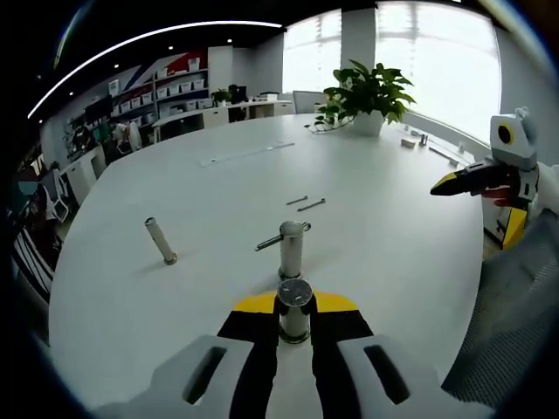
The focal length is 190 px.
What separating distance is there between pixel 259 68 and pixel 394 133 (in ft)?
15.849

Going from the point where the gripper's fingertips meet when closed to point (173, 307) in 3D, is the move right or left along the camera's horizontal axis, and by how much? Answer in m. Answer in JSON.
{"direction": "left", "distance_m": 0.124}

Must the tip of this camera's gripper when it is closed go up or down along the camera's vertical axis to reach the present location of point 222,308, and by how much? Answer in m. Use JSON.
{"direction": "down", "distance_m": 0.032}

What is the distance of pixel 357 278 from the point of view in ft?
0.596

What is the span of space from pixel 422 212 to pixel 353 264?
0.653 ft

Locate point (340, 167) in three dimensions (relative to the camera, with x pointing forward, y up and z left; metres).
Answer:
(0.414, 0.108, -0.113)

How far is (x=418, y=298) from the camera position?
153 mm

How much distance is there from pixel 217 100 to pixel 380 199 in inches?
130.95

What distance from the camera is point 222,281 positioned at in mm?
176

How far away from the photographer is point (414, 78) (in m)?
1.429

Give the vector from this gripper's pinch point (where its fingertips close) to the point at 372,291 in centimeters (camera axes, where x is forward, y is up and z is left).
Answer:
(5.2, -2.3, -8.1)

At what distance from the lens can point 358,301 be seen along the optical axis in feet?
0.523

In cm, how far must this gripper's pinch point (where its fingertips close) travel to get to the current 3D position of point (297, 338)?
4.6

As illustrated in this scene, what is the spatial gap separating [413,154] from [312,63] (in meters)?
3.294

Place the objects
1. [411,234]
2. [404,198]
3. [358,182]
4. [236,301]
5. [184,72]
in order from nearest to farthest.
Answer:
1. [236,301]
2. [411,234]
3. [404,198]
4. [358,182]
5. [184,72]

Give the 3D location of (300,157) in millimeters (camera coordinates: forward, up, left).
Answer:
(455, 142, -21)

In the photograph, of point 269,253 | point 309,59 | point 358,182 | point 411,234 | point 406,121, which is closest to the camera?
point 269,253

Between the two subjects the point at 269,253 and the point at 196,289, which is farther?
the point at 269,253

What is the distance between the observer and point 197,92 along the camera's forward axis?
3.684 meters

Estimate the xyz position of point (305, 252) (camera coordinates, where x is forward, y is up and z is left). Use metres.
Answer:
(0.212, -0.046, -0.016)

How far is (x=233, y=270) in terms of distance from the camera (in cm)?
18.8

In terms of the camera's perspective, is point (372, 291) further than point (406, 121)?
No

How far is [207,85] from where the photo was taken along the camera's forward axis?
12.307ft

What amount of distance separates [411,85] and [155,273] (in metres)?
0.946

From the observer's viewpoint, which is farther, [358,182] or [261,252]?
[358,182]

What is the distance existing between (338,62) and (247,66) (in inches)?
133.54

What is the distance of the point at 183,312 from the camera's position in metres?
0.140
